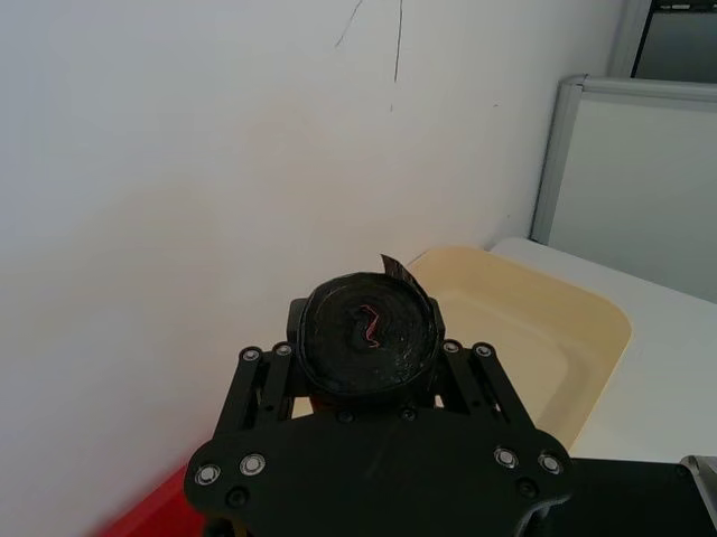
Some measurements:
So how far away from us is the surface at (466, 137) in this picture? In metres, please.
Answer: 0.560 meters
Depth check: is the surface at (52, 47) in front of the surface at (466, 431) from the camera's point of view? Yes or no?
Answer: no
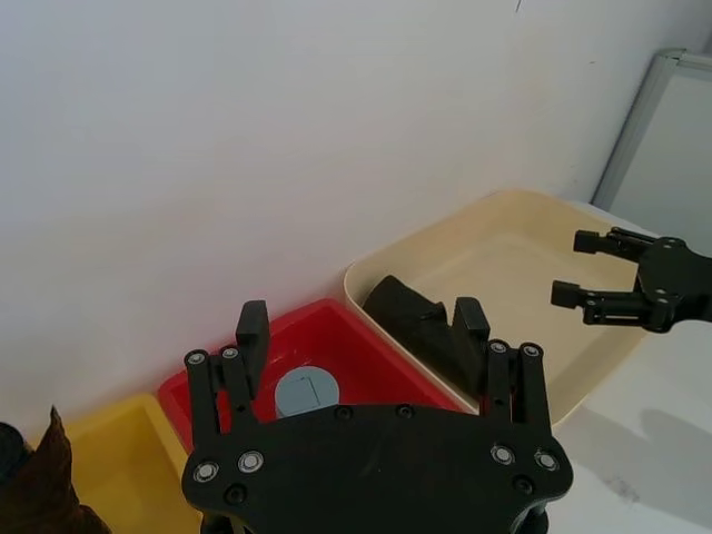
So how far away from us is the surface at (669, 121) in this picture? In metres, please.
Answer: 0.747 meters
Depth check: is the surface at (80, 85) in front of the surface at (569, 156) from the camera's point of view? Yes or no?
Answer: yes
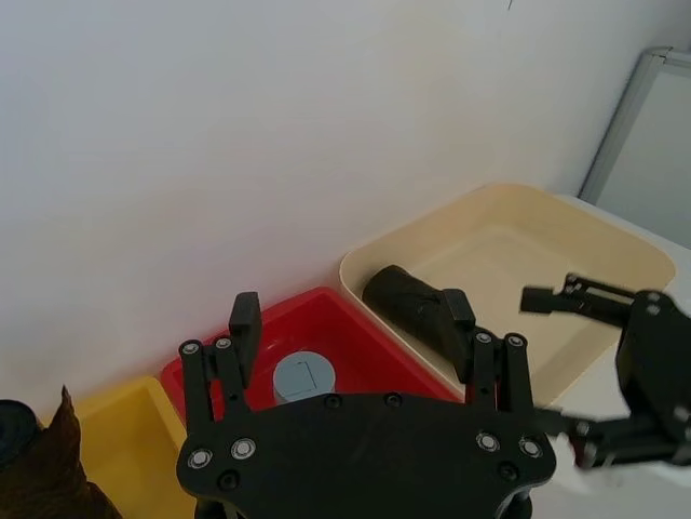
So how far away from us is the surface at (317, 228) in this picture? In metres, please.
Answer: 0.428 meters
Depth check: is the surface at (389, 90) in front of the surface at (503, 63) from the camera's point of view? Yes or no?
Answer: yes
